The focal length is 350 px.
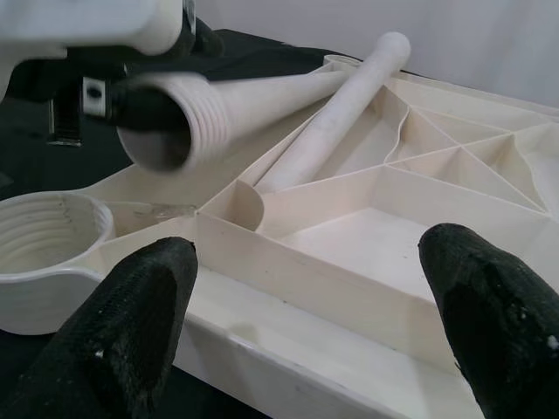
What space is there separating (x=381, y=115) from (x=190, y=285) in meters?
0.323

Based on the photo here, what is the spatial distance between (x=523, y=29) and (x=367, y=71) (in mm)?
374

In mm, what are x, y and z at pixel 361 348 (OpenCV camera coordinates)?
(38, 67, 166)

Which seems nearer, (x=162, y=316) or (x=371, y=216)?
(x=162, y=316)

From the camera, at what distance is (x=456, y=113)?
39.3 centimetres

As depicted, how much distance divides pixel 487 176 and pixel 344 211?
11.2 cm

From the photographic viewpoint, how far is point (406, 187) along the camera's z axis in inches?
9.51

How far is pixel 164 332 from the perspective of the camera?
7.6cm

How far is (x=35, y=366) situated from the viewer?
0.058 metres

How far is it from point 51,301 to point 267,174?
5.11 inches

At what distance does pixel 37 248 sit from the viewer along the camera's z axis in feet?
0.597

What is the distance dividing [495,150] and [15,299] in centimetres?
35.5

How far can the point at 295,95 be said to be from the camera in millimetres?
298

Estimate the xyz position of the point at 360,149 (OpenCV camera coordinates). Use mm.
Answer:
(70, -49, 310)

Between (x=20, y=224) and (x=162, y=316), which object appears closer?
(x=162, y=316)

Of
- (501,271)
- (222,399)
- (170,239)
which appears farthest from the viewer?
(222,399)

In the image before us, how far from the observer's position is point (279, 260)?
0.573 ft

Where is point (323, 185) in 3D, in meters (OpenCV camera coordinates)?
(0.027, -0.012, 0.218)

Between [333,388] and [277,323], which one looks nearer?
[333,388]

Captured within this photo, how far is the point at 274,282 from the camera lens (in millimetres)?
182

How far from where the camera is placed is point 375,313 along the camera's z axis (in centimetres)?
16.5

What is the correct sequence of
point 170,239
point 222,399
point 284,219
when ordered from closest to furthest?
point 170,239
point 222,399
point 284,219
